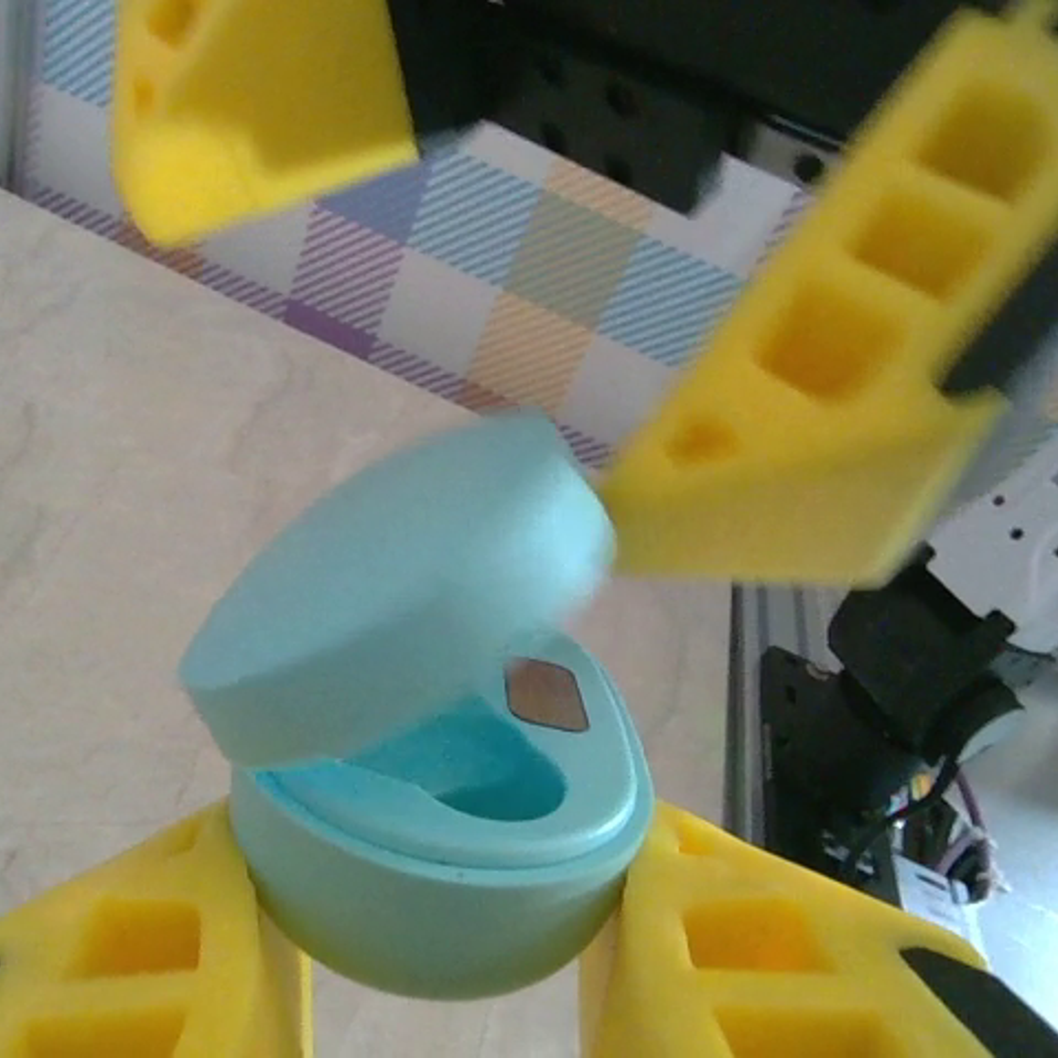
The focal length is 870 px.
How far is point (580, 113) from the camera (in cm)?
15.8
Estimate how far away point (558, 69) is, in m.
0.154
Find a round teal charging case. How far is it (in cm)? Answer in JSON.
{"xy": [369, 627], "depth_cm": 5.8}
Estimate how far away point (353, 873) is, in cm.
6.4
